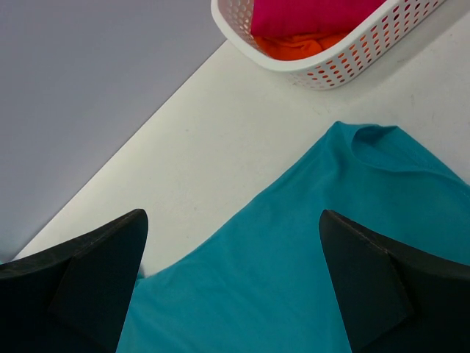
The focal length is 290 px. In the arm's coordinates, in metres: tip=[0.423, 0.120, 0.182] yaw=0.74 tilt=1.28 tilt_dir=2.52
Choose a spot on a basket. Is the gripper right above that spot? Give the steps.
Basket: pixel (345, 63)
Where the gripper would land: (330, 244)
Gap right in the image ≈ 0.047 m
Gap up in the image ≈ 0.168 m
Image right, in the arm's axes = (cos(yaw), sin(yaw)) = (cos(0.74), sin(0.74)) = (0.738, 0.674)
Image up, in the arm's axes = (-sin(yaw), cos(yaw)) = (-0.674, 0.738)
Move = gap right × image right + gap up × image up = 0.047 × (0.738, 0.674) + 0.168 × (-0.674, 0.738) = (-0.079, 0.156) m
New position = tip + move = (0.423, 0.120) + (-0.079, 0.156) = (0.344, 0.276) m
Distance to move = √((-0.079)² + 0.156²) = 0.175 m
Lined up (within 0.02 m)? 0.175 ≥ 0.02, so no
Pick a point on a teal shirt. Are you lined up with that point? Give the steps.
Teal shirt: pixel (309, 257)
Where the gripper would land: (330, 244)
Gap right in the image ≈ -0.023 m
Gap up in the image ≈ -0.012 m
Image right, in the arm's axes = (cos(yaw), sin(yaw)) = (cos(0.74), sin(0.74)) = (0.738, 0.674)
Image up, in the arm's axes = (-sin(yaw), cos(yaw)) = (-0.674, 0.738)
Move = gap right × image right + gap up × image up = -0.023 × (0.738, 0.674) + (-0.012) × (-0.674, 0.738) = (-0.009, -0.024) m
New position = tip + move = (0.423, 0.120) + (-0.009, -0.024) = (0.414, 0.096) m
Distance to move = √((-0.009)² + (-0.024)²) = 0.026 m
Lined up (within 0.02 m)? 0.026 ≥ 0.02, so no
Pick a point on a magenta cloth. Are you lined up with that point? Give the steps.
Magenta cloth: pixel (309, 15)
Where the gripper would land: (330, 244)
Gap right in the image ≈ 0.019 m (measured parallel to the ground, though from here the point appears left of the landing spot)
Gap up in the image ≈ 0.248 m
Image right, in the arm's axes = (cos(yaw), sin(yaw)) = (cos(0.74), sin(0.74)) = (0.738, 0.674)
Image up, in the arm's axes = (-sin(yaw), cos(yaw)) = (-0.674, 0.738)
Move = gap right × image right + gap up × image up = 0.019 × (0.738, 0.674) + 0.248 × (-0.674, 0.738) = (-0.153, 0.196) m
New position = tip + move = (0.423, 0.120) + (-0.153, 0.196) = (0.270, 0.316) m
Distance to move = √((-0.153)² + 0.196²) = 0.249 m
Lined up (within 0.02 m)? 0.249 ≥ 0.02, so no
